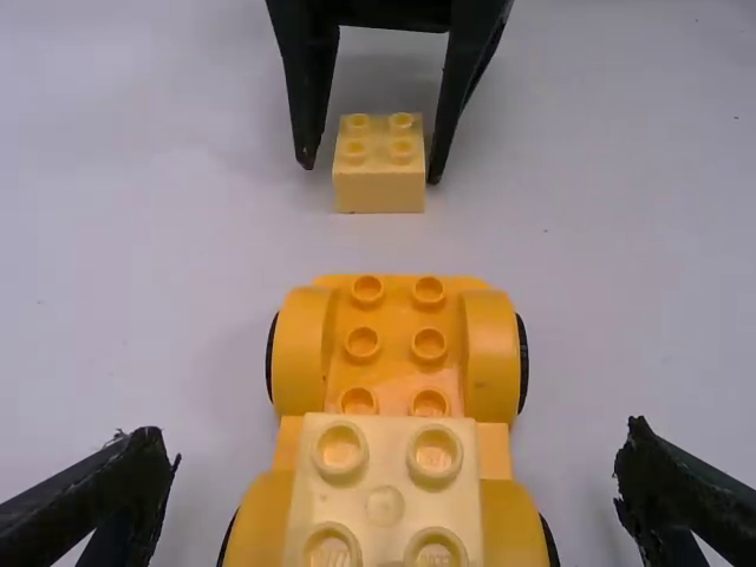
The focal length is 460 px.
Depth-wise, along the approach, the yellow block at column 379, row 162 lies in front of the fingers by 9 centimetres.
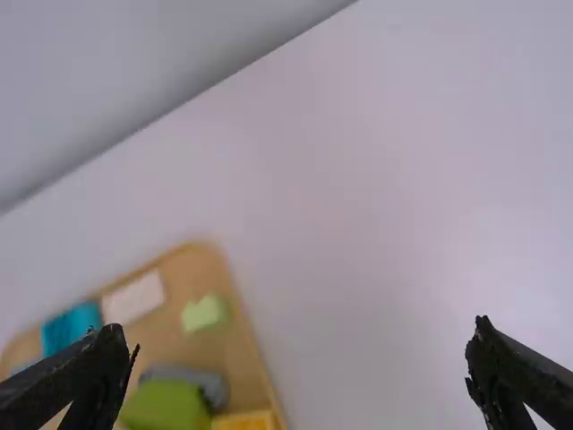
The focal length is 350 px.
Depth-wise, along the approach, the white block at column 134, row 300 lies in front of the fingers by 20 centimetres.
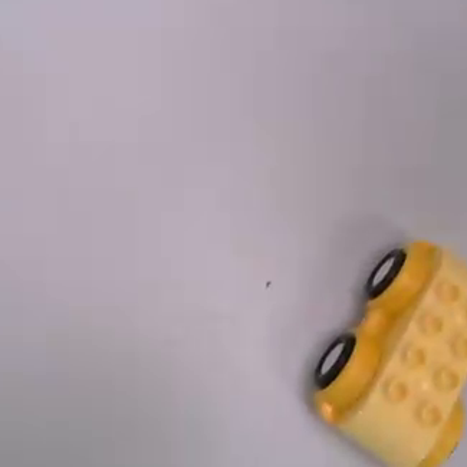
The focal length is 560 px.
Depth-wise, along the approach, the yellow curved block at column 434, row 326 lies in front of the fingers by 11 centimetres.
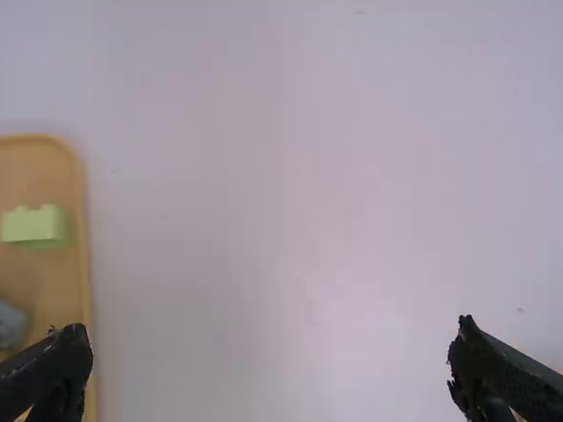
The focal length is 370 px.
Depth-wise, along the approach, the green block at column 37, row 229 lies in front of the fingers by 14 centimetres.
